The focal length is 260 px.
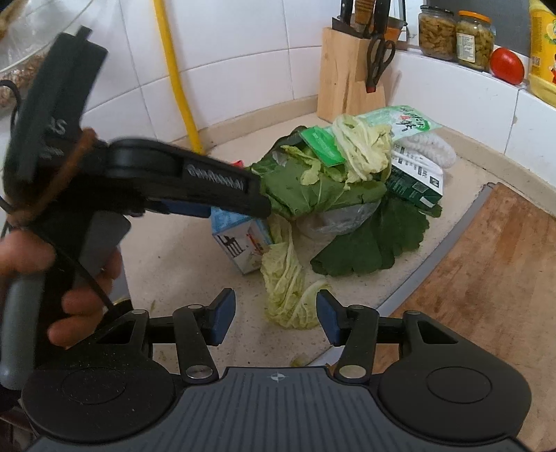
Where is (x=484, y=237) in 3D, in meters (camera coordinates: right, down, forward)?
(0.223, 0.002, 0.212)

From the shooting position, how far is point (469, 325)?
15.6 centimetres

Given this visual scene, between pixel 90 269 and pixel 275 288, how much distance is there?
5.78 inches

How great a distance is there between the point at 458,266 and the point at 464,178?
219 millimetres

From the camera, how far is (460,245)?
21.2 centimetres

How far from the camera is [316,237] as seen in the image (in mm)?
276

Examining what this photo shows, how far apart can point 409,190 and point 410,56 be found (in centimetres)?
32.4

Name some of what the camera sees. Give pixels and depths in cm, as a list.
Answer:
- pale cabbage leaf (288,296): 21.1 cm
- wooden cutting board (493,271): 18.3 cm
- carton (240,240): 22.1 cm

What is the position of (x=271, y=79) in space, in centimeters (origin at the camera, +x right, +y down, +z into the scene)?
(-1.2, -33.6, 48.7)

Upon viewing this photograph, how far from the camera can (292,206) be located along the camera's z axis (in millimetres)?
238

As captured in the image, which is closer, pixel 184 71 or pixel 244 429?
pixel 244 429

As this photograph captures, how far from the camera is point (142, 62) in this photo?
0.332 metres

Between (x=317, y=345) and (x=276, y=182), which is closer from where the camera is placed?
(x=317, y=345)

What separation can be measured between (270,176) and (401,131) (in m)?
0.157

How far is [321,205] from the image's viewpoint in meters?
0.234

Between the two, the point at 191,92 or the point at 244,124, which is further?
the point at 244,124

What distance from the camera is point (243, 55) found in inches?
16.74

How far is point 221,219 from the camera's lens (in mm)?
216
